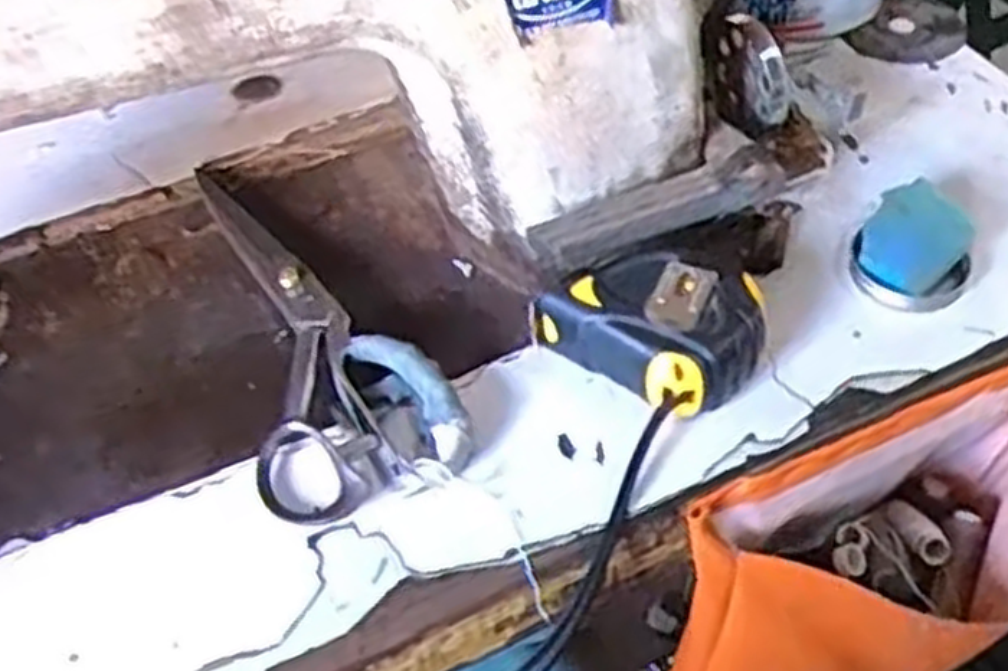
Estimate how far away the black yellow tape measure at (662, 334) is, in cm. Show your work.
Edge pixels: (533, 334), (766, 334)
Real size across the line of sight: about 10.0 cm
Size in the image = 766 - 533 = 233 px
Focal length: about 1080 px
Distance = focal length * real size / size in the image = 1080 * 10.0 / 233 = 46.4 cm
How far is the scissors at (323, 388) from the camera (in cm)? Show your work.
Edge pixels: (219, 182), (288, 522)
Real size across the line of sight: about 15.8 cm
Size in the image = sqrt((288 - 219)^2 + (522 - 182)^2) = 347 px
Distance = focal length * real size / size in the image = 1080 * 15.8 / 347 = 49.2 cm
